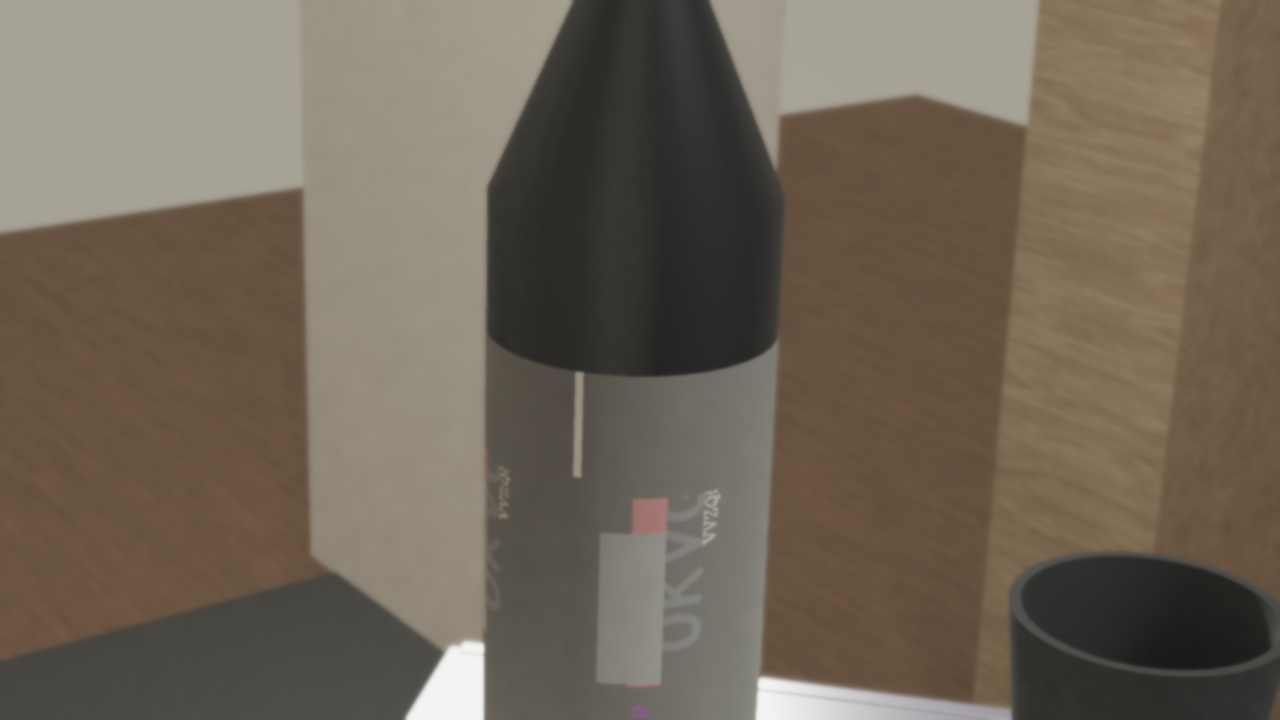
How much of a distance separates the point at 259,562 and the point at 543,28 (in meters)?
1.189

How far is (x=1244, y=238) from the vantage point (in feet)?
8.313

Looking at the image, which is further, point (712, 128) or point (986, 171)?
point (986, 171)

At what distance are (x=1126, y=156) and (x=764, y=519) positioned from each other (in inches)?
80.43

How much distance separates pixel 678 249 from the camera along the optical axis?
1.722 ft

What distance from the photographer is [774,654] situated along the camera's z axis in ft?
10.802

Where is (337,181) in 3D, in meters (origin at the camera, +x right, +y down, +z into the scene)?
(-0.448, -0.264, 3.256)

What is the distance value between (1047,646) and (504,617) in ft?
0.462

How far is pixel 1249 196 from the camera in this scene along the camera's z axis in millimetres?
2516

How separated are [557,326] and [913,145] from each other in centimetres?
580.0

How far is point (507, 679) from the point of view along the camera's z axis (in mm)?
579

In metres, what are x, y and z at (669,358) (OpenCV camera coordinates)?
(0.007, 0.000, 0.534)

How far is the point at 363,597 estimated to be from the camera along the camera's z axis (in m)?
1.551

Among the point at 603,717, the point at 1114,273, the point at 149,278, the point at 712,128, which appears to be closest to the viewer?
the point at 712,128

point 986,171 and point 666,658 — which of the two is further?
point 986,171

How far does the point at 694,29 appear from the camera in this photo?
530 millimetres

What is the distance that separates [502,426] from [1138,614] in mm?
176

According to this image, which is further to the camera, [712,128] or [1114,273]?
[1114,273]

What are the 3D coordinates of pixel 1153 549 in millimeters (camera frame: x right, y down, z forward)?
(609, 225, 2606)

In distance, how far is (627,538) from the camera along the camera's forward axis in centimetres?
54.9

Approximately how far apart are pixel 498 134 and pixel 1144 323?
873 millimetres

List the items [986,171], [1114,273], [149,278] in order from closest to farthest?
[1114,273] < [149,278] < [986,171]

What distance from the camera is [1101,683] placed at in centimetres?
52.2
